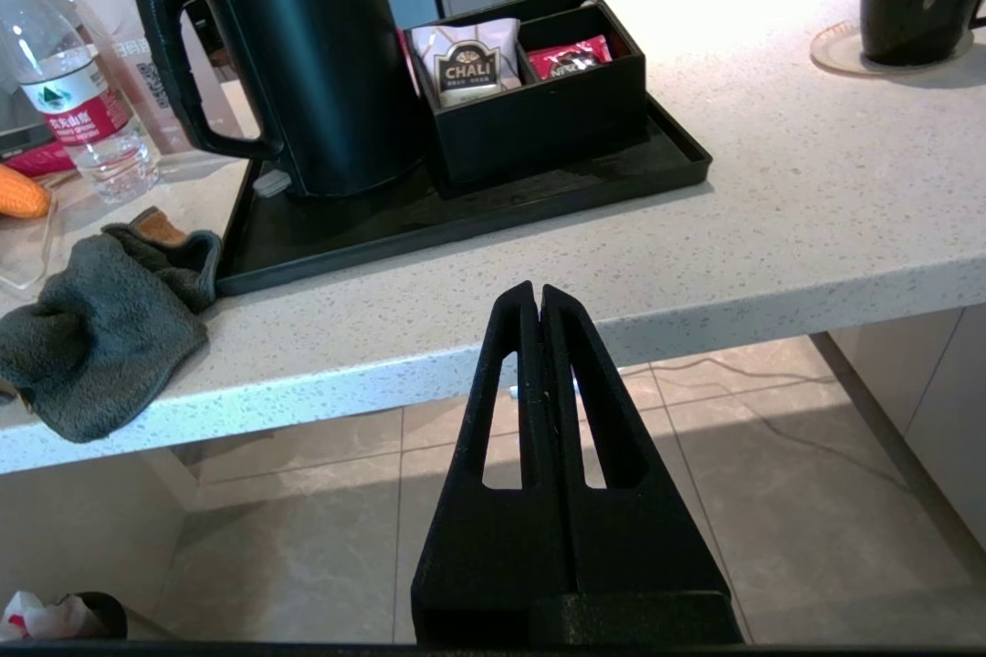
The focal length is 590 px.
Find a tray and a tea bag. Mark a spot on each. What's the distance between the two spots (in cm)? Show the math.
Tray: pixel (297, 238), depth ≈ 47.4 cm
Tea bag: pixel (467, 53), depth ≈ 48.0 cm
Gap across the image ≈ 20.4 cm
Depth gap = 48.0 − 47.4 = 0.6 cm
Distance = √(gap across the image² + depth gap²) = √(20.4² + 0.6²) = 20.4 cm
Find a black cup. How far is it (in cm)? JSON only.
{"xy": [909, 28], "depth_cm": 47.1}
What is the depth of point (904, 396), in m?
1.084
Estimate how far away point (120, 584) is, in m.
1.181
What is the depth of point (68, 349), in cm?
38.9
